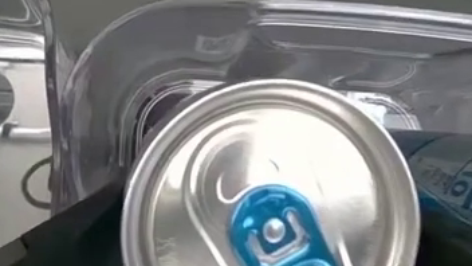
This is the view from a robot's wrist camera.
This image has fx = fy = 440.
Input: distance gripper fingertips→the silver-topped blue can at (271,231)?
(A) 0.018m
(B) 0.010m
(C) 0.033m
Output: C
